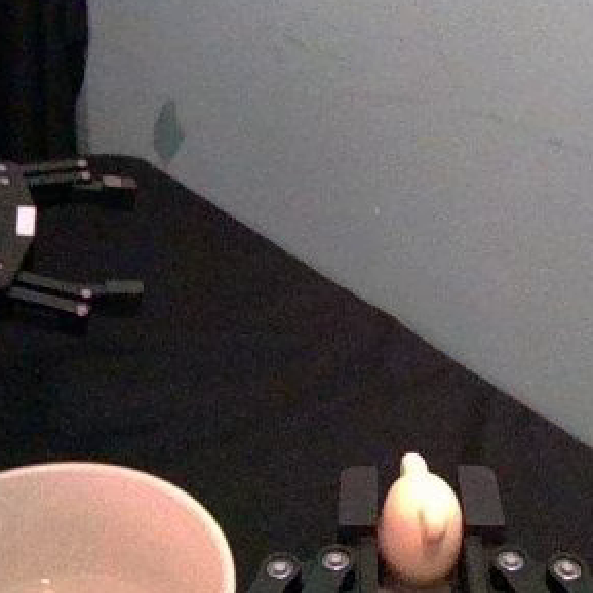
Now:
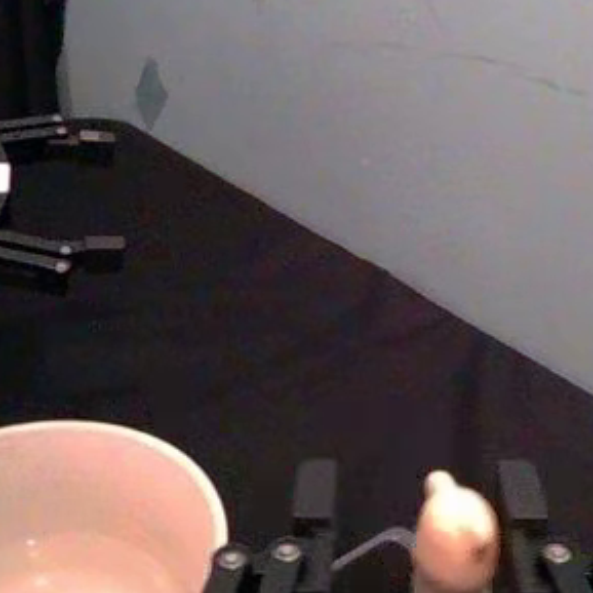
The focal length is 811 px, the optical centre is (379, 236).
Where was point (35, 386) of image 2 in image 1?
[49, 423]
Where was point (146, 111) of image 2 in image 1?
[163, 149]
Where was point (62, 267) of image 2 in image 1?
[82, 310]
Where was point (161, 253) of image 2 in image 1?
[174, 293]
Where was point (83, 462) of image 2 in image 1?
[97, 504]
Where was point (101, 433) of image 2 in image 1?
[114, 475]
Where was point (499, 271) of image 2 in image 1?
[505, 323]
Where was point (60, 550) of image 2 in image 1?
[71, 590]
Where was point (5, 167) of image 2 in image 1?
[30, 210]
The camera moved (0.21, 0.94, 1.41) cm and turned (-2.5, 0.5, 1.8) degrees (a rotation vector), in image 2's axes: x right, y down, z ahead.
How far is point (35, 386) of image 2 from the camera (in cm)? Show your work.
In image 1: (49, 423)
Lens distortion: small
Corrected for the turn = (49, 423) rotated by (2.5, -0.5, -1.8) degrees = (49, 397)
Shift in x = 49 - 35 = 14 px
Pixels from centre = 49 - 379 = -330 px
Depth = (focal length * move right - pixels from centre * move ahead) / shift = (811 * 0.21 - (-330) * 1.41) / 14 = (170.31 - (-465.3)) / 14 = 635.61 / 14 = 45.4 cm
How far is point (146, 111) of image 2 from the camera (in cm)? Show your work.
In image 1: (163, 149)
Lens distortion: small
Corrected for the turn = (163, 149) rotated by (2.5, -0.5, -1.8) degrees = (151, 120)
Shift in y = 120 - 111 = 9 px, too small to triangulate
Depth ≈ 86.7 cm
